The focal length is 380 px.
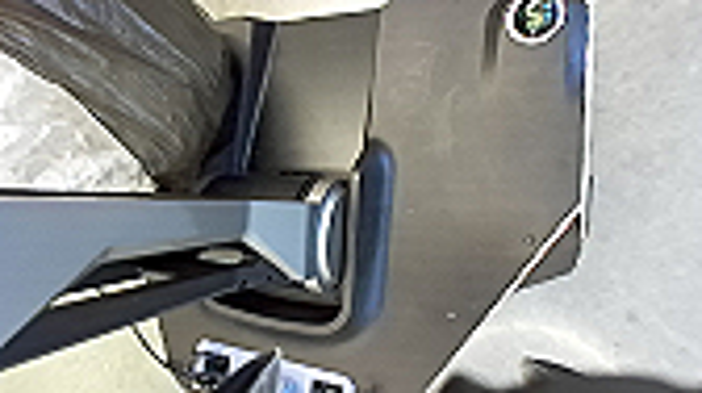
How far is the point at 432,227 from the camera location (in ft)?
1.316

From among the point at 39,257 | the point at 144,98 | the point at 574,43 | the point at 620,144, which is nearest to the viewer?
the point at 39,257

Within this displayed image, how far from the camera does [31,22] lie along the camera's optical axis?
0.276m

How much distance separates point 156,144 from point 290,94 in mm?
217

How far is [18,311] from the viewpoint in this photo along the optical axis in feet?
0.544

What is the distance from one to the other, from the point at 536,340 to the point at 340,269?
1.457ft

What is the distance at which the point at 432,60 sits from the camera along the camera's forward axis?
430 millimetres

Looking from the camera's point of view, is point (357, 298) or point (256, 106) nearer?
point (357, 298)

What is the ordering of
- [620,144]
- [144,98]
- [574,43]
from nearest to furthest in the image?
[144,98], [574,43], [620,144]

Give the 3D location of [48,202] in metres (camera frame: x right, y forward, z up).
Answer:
(-0.140, 0.175, -0.003)

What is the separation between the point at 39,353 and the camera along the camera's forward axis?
180 mm

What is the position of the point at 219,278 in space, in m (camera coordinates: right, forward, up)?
(-0.099, 0.285, -0.062)

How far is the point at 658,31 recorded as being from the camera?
1.908ft

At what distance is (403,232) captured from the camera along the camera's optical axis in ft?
1.342

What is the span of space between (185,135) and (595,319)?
66.6cm

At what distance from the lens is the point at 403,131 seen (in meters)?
0.428

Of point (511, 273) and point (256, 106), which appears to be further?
point (256, 106)

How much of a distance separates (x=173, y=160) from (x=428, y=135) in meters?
0.276

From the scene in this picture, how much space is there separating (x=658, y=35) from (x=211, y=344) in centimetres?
79.9

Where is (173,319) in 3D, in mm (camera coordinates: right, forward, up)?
(-246, 525, -173)

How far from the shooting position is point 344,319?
39.4cm

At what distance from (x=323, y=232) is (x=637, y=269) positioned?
53.7 cm

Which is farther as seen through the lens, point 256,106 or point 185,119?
point 256,106
